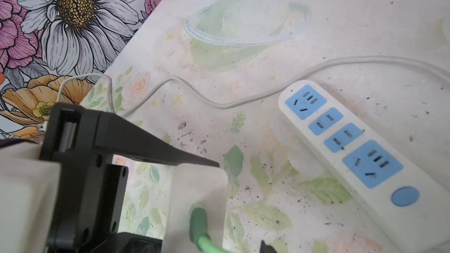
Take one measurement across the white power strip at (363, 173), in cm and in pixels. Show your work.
True span ≈ 5.8 cm
Endpoints: (349, 191), (388, 143)
Span in pixels = √((388 − 349)² + (191 − 143)²) = 62 px
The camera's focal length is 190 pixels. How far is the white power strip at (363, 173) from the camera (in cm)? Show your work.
Distance = focal length × true span ÷ span in pixels = 190 × 5.8 ÷ 62 = 17.8 cm
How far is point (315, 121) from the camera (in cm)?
22.5
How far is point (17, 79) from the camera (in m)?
0.491
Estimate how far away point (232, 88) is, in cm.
33.0
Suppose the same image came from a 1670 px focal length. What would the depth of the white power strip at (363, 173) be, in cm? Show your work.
Distance = focal length × true span ÷ span in pixels = 1670 × 5.8 ÷ 62 = 156.2 cm
